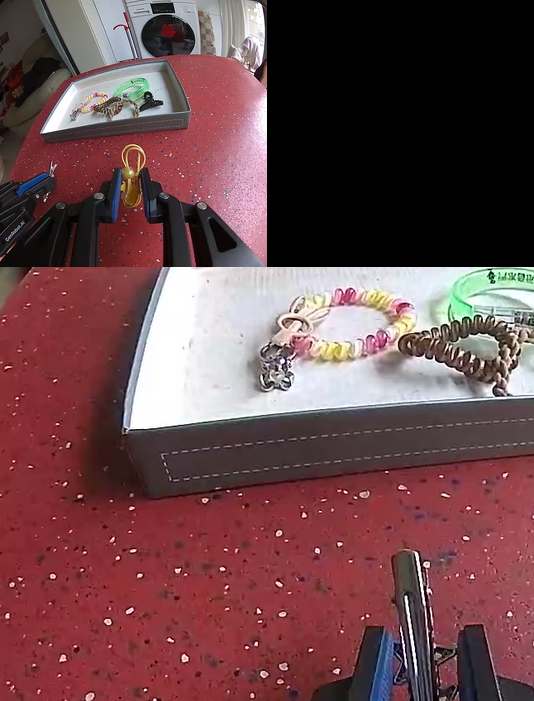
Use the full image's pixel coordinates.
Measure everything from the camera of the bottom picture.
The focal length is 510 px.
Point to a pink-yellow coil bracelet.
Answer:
[352,326]

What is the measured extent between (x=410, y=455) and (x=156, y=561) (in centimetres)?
10.6

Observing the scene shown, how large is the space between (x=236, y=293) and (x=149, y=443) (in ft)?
0.537

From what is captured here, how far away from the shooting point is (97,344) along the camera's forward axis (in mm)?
293

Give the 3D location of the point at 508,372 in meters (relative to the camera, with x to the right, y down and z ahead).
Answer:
(0.116, -0.057, 0.226)

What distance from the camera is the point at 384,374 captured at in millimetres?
236

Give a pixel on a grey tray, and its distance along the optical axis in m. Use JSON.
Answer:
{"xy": [422, 441], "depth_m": 0.189}

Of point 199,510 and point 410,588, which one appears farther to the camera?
point 199,510

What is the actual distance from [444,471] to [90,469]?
15.6 cm

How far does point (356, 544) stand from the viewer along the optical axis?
0.594 ft

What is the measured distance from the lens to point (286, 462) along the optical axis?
19.4 centimetres

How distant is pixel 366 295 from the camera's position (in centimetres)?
27.6

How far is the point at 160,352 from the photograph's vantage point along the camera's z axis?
246mm

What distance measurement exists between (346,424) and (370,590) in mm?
58

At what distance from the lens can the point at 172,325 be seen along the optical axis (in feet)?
0.901

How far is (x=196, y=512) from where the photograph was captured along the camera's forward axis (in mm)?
199

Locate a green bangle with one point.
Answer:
(516, 297)

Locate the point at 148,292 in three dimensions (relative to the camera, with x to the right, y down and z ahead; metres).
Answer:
(-0.088, -0.128, 0.329)

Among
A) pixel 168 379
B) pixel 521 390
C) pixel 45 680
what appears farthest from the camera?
pixel 168 379

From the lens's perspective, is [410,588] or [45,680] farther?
[45,680]

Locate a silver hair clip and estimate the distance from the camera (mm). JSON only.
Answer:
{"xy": [415, 657], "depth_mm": 105}
